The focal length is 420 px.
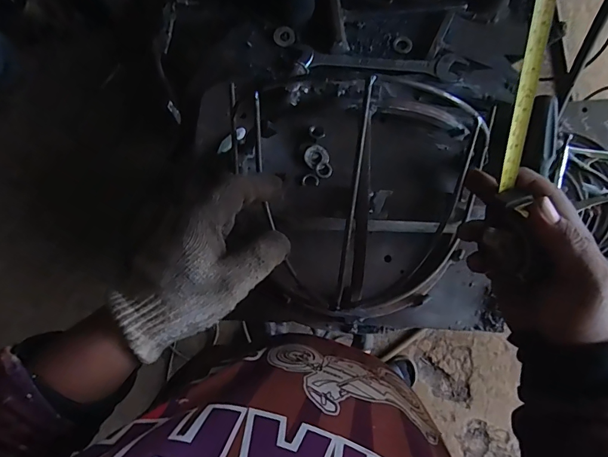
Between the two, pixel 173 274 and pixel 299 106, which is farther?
pixel 299 106

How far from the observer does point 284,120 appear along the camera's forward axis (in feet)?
1.556

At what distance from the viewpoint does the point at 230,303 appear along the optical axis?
0.967 feet

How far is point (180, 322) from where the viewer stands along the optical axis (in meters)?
0.286

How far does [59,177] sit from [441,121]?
4.397ft

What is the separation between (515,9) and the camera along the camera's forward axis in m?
0.565

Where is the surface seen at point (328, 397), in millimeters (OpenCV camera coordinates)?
(16, 107, 265)

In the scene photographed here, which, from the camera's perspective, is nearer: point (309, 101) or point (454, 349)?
point (309, 101)

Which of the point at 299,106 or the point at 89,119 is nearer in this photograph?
the point at 299,106

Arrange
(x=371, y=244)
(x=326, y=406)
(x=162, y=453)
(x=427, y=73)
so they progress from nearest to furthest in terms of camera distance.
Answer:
(x=162, y=453) < (x=326, y=406) < (x=371, y=244) < (x=427, y=73)

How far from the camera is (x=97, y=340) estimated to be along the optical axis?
11.04 inches

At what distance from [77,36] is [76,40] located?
0.017 meters

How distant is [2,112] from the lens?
55.09 inches

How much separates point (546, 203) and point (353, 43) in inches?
14.00

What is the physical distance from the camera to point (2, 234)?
1355 millimetres

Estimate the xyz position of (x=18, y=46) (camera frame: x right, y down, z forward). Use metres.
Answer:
(-0.946, -0.600, 1.389)

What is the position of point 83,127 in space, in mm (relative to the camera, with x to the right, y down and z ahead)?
(-652, -299, 1240)

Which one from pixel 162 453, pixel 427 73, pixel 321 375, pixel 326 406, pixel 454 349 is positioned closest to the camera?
pixel 162 453

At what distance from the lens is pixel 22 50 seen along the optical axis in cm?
140.0

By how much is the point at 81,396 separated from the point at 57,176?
4.286 feet

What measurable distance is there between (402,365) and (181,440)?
107.9cm

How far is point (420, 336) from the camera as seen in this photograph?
48.98 inches
